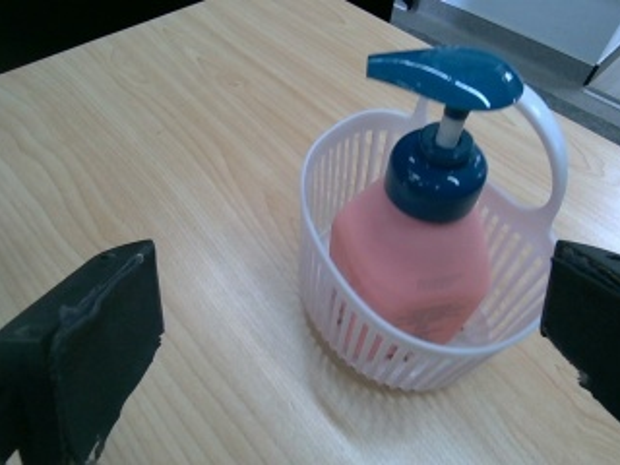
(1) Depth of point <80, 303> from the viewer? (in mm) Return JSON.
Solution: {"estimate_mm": 65}
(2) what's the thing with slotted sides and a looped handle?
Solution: A small white basket
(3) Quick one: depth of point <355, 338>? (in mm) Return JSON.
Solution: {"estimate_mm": 201}
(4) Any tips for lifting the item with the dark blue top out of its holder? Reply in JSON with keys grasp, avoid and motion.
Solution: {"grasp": "around the dark blue collar below the nozzle", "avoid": "pressing down on the pump head", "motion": "lift straight up slowly so it clears the rim and handle"}
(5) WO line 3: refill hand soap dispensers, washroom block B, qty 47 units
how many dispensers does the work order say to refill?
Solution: The work order says to refill 47 units.
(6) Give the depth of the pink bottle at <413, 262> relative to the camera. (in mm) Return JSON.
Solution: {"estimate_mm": 173}
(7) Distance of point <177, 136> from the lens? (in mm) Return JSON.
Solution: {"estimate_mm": 362}
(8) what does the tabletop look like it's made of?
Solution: Light wood or wood-look laminate
